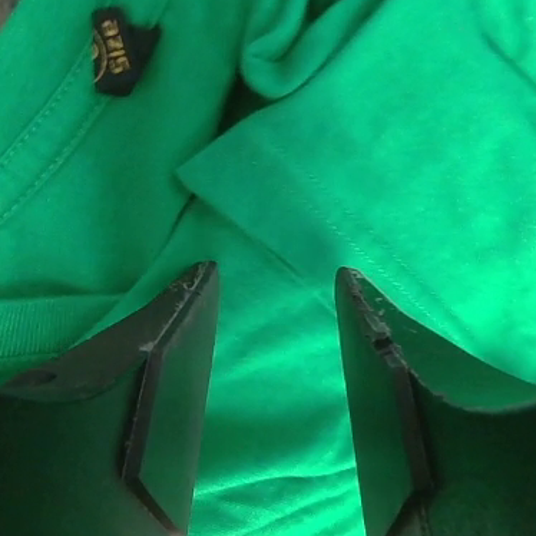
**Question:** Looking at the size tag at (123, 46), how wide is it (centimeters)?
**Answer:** 1.3 centimeters

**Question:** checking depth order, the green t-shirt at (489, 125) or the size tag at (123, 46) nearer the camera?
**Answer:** the size tag

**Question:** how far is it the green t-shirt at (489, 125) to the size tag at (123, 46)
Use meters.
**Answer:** 0.104 meters

